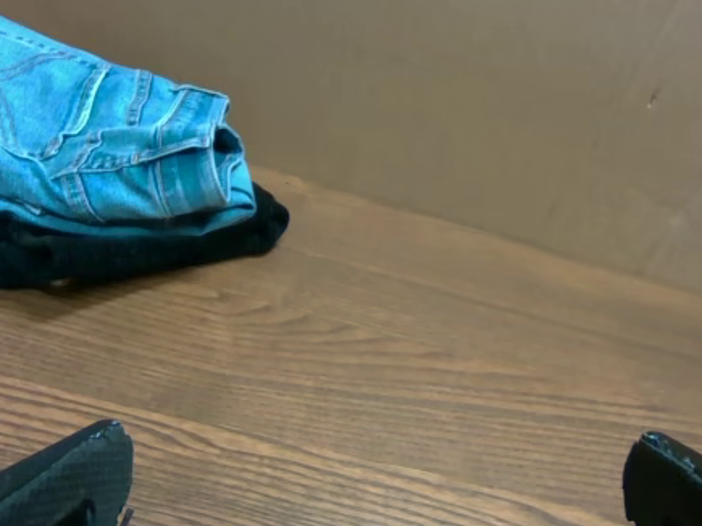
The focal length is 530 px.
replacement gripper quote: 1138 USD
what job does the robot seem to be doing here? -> Looks like it's handling or stacking folded clothes.
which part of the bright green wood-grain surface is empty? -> It's brown, not green; the middle and right are empty.
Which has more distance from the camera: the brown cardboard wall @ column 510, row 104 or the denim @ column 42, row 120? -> the brown cardboard wall
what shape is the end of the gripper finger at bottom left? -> It has a blunt, rounded tip.
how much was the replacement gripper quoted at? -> It was quoted at 1138 USD.
